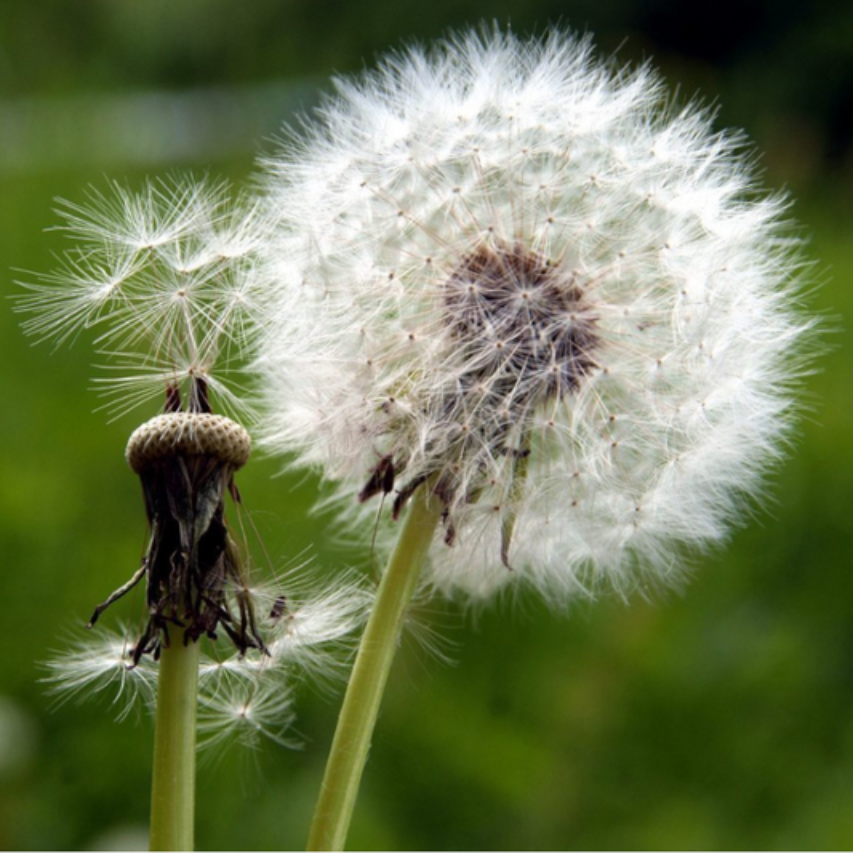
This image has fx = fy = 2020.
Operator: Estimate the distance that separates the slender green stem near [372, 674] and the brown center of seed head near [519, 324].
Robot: Roughly 3.4 centimeters.
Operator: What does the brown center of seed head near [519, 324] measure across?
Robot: Roughly 1.1 centimeters.
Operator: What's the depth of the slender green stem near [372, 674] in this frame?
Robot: Roughly 15.0 centimeters.
